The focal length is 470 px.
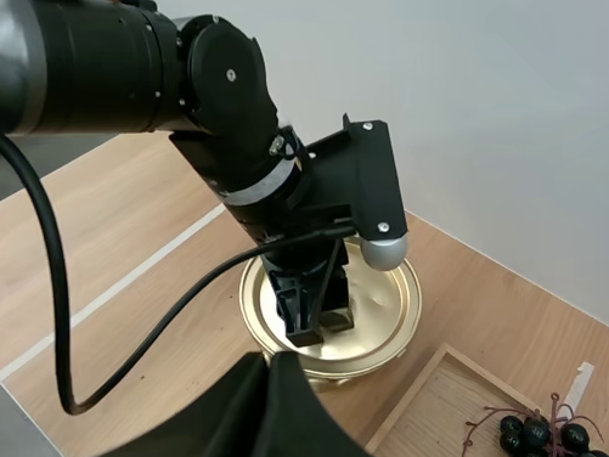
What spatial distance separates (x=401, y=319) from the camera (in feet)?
1.389

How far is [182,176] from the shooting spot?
25.45 inches

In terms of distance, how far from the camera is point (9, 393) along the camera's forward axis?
0.452 m

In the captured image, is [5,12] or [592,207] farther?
[592,207]

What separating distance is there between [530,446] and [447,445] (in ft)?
0.231

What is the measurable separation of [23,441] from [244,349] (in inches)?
37.34

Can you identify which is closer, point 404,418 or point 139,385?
point 404,418

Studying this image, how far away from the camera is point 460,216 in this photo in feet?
1.810

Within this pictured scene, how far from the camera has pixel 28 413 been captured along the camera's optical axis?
0.438 m

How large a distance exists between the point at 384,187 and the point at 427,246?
0.293 meters

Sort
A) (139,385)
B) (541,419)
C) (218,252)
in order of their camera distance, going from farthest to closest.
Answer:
(218,252) → (139,385) → (541,419)

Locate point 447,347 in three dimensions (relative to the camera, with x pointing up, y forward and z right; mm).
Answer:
(-117, 455, 142)

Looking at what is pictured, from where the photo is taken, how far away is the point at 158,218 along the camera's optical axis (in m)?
0.597

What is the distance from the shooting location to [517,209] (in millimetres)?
487

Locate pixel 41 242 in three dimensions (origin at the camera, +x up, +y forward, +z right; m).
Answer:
(-0.017, 0.570, -0.312)

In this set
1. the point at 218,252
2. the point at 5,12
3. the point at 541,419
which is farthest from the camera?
the point at 218,252

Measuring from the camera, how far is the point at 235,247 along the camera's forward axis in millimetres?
567

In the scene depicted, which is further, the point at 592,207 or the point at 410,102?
the point at 410,102

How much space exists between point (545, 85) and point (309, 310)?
27.8cm

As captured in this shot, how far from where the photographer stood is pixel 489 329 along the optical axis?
19.44 inches

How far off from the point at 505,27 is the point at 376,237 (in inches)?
9.38

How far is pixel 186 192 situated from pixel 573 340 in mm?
493

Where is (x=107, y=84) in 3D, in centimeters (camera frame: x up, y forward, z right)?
(6.3, 21.2, -8.6)
